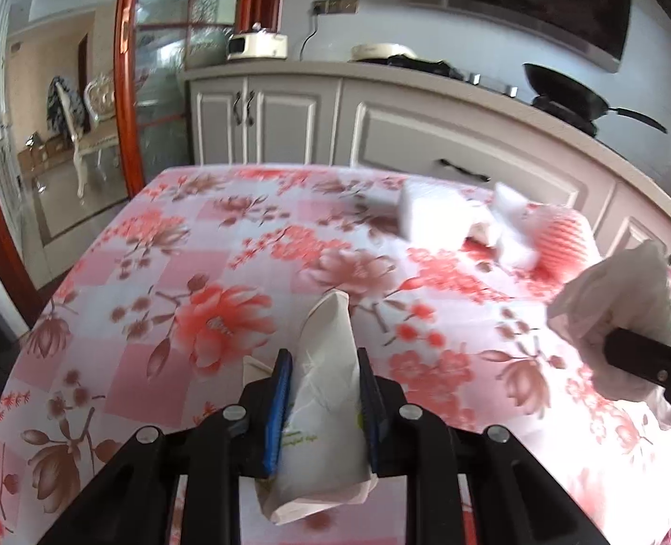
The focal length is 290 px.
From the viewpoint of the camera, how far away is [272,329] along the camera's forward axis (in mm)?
189

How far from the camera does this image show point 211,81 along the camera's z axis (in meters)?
0.886

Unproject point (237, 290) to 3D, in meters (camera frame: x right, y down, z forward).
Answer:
(-0.075, 0.014, 0.214)

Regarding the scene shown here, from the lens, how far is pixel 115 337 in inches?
6.37

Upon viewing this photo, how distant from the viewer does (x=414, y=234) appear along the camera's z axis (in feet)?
0.948

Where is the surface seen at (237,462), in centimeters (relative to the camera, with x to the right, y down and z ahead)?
(-2.6, 5.2, 6.4)

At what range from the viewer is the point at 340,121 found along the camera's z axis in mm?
740

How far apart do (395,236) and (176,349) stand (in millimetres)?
233

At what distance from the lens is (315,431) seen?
8.0 centimetres

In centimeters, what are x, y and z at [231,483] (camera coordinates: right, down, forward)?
(-2.4, 4.9, 5.1)

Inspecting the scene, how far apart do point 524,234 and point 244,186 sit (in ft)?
1.180

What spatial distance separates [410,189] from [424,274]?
91 mm

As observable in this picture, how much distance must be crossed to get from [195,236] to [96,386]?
0.176 metres

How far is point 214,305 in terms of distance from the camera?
20.0cm

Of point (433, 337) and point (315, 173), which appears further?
point (315, 173)

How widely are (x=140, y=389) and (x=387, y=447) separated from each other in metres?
0.151

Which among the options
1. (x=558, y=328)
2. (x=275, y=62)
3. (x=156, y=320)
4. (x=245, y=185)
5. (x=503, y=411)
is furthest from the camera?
(x=275, y=62)

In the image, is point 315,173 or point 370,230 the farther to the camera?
point 315,173

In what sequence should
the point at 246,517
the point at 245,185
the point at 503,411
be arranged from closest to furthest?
the point at 246,517 → the point at 503,411 → the point at 245,185

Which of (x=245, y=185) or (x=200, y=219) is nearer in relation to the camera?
(x=200, y=219)

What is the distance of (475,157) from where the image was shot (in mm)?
594

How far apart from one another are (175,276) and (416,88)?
2.148 feet

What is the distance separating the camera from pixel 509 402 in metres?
0.159
